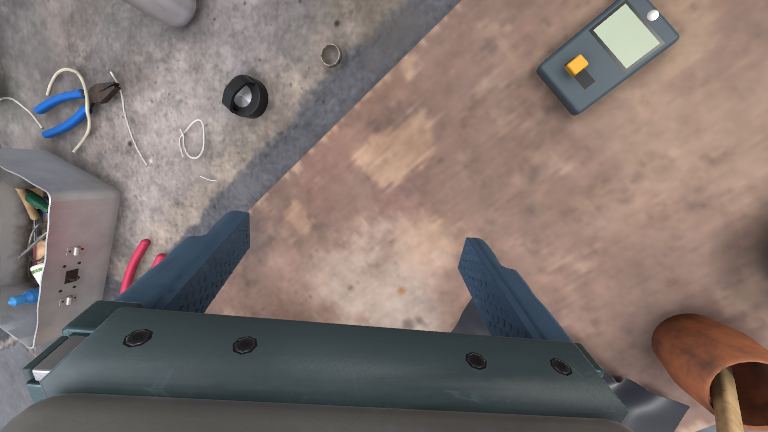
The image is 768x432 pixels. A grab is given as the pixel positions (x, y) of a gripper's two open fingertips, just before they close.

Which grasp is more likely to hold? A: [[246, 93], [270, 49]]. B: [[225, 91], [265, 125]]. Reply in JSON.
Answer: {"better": "B", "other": "finger_hits_object"}

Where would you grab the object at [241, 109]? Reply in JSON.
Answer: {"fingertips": [[236, 118], [258, 75]]}

